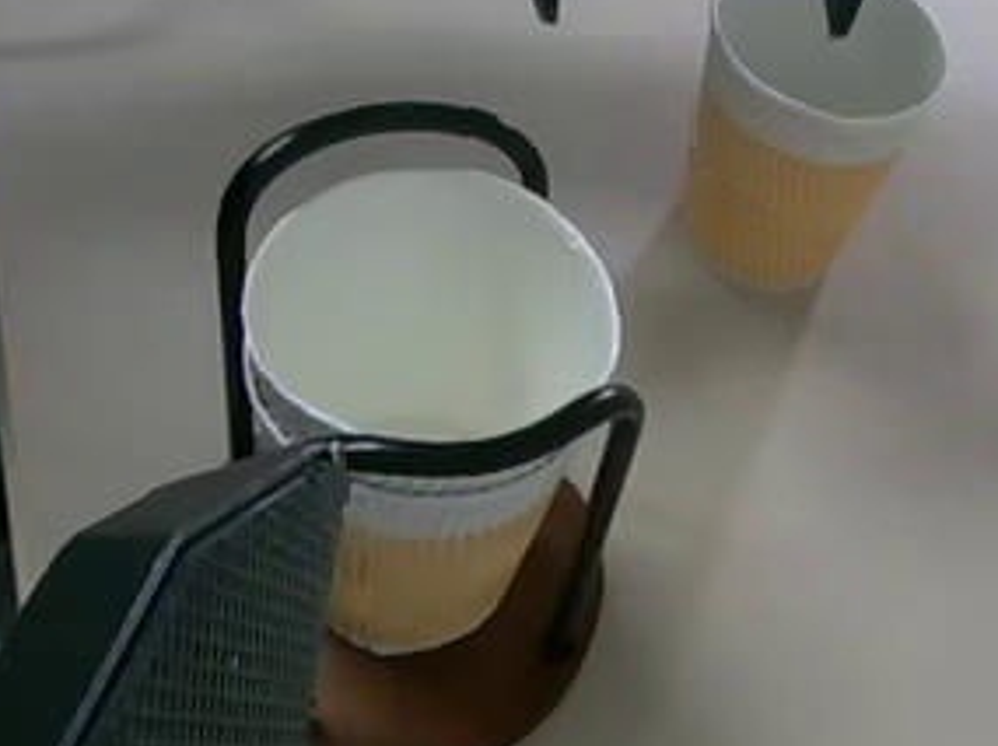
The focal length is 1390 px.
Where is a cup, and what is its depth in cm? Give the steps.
Pixel: (807, 120)
Endpoints: (698, 110), (906, 143)
Size in pixels = sqrt((906 - 698)^2 + (143 - 110)^2) = 211 px
Actual size: about 6.1 cm
Distance from the camera = focal length * actual size / size in pixels = 1390 * 6.1 / 211 = 40.2 cm
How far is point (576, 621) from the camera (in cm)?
33.1
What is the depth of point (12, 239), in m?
0.39
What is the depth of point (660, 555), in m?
0.37
